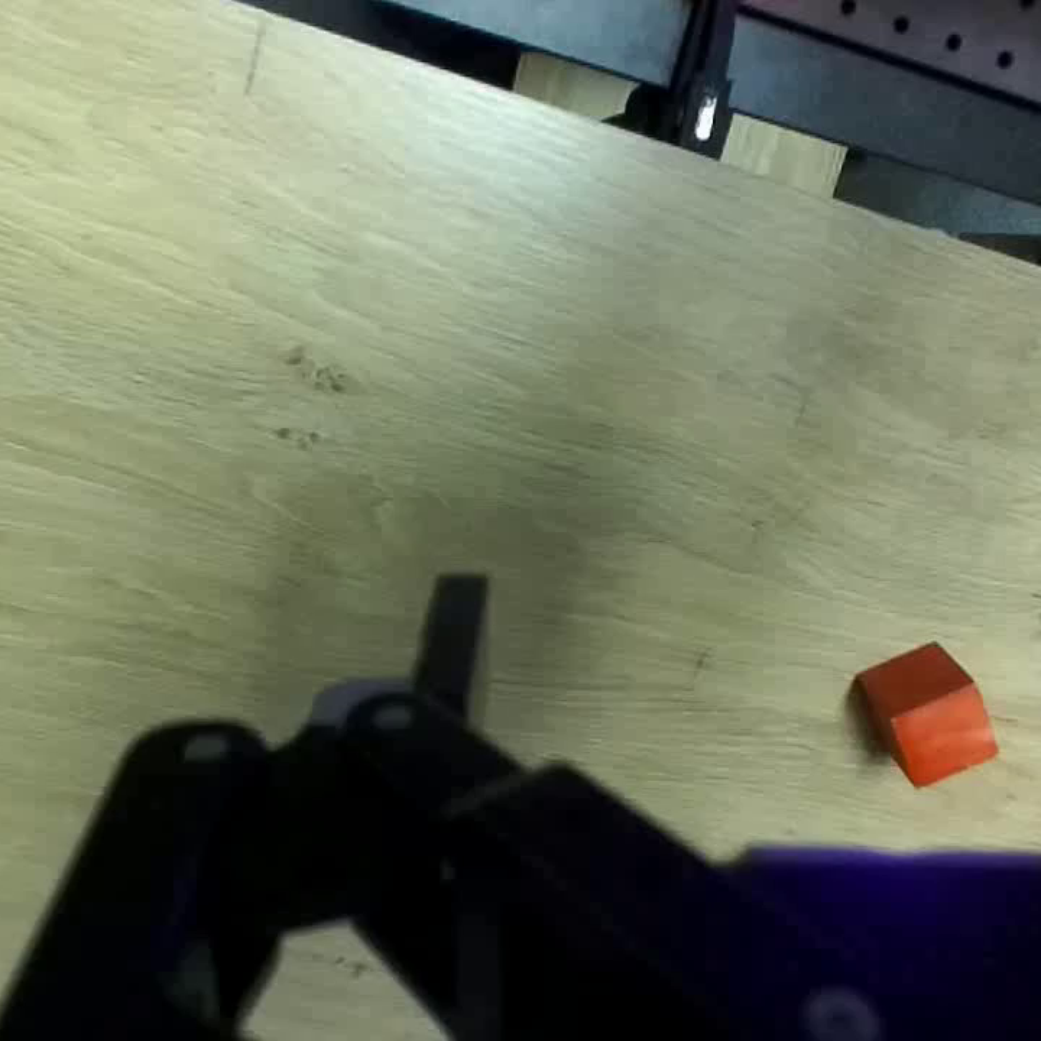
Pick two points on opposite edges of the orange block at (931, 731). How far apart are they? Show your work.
True span ~ 5.7 cm
Endpoints: (898, 655), (951, 777)
Span in pixels = sqrt((951 - 898)**2 + (777 - 655)**2) = 133 px
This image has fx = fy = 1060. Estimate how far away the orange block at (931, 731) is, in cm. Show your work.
Depth = focal length * true span / span in pixels = 1060 * 5.7 / 133 = 45.4 cm
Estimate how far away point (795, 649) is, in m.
0.475
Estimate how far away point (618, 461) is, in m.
0.438
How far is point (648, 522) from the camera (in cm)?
44.8
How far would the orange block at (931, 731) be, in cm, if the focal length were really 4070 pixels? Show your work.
Depth = focal length * true span / span in pixels = 4070 * 5.7 / 133 = 174.4 cm
